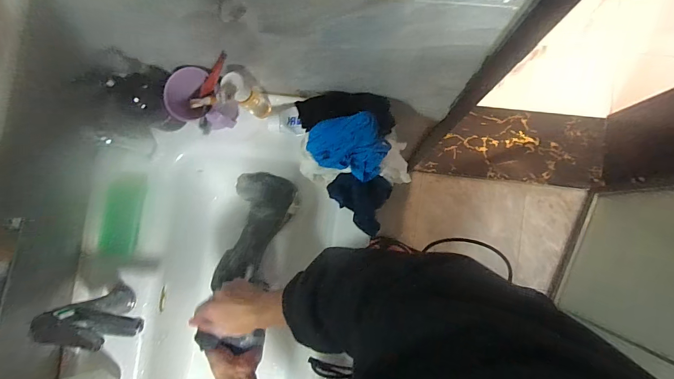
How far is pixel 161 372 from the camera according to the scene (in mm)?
682

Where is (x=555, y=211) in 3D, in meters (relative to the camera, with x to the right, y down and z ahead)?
(0.808, 0.082, 1.320)

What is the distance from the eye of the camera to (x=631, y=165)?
1158mm

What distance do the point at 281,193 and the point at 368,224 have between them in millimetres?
202

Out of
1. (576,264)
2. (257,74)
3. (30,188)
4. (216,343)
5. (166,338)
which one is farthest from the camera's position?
(576,264)

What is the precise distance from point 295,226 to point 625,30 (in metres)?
1.430

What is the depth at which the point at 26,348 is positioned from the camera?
0.516m

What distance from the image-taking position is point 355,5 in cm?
34.7

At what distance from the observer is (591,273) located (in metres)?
1.184

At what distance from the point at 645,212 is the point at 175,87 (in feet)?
4.372

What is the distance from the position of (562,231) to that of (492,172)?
0.323 metres

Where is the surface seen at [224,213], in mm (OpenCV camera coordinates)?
(-245, 52, 776)

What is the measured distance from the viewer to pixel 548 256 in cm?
129.0

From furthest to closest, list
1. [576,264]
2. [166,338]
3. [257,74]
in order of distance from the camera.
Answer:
1. [576,264]
2. [166,338]
3. [257,74]

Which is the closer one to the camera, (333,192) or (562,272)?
(333,192)

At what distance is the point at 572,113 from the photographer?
4.312 feet

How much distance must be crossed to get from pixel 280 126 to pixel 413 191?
0.824 m

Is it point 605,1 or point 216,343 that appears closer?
point 216,343

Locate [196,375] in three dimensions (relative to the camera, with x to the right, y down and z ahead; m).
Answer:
(-0.287, 0.381, 0.733)

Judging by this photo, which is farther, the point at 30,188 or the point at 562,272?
the point at 562,272

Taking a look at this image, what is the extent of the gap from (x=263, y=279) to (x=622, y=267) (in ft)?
3.596

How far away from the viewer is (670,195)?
104.1 centimetres

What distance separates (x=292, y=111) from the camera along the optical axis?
625 mm
